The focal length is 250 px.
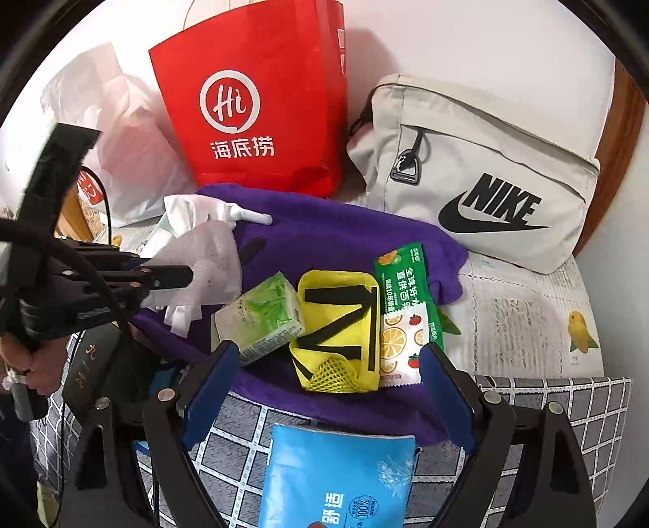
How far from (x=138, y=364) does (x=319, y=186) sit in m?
0.289

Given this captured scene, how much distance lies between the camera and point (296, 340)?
0.629 ft

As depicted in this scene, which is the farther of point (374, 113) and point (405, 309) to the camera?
point (374, 113)

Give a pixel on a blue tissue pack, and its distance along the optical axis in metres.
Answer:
(337, 479), 0.106 metres

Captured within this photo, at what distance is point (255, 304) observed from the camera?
194mm

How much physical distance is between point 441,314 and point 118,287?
0.266 m

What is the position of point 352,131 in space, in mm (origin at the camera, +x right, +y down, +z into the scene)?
(31, -196, 300)

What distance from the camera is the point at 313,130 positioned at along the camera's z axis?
0.242 meters

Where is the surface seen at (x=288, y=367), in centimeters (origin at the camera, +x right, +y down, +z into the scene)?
(-3.4, 7.6, 19.7)

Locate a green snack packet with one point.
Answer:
(406, 309)

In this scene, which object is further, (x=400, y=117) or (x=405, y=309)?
(x=400, y=117)

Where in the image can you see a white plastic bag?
(122, 134)

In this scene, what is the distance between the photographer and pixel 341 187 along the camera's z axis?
343mm

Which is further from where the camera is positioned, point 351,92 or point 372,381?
point 351,92

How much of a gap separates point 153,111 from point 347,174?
0.390 meters

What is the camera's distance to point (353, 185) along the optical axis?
13.67 inches

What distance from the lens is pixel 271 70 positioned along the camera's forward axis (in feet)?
0.611

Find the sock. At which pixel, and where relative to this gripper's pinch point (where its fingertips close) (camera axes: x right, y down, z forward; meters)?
[203, 268], offset (-0.110, -0.043, 0.068)

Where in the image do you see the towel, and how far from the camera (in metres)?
(345, 232), 0.285 metres

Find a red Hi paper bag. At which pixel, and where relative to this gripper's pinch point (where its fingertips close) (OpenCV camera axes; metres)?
[260,110], offset (-0.078, -0.220, 0.097)

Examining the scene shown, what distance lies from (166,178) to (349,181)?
28.8cm

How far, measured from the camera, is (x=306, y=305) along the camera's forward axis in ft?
0.705

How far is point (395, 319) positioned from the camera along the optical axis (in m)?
0.200
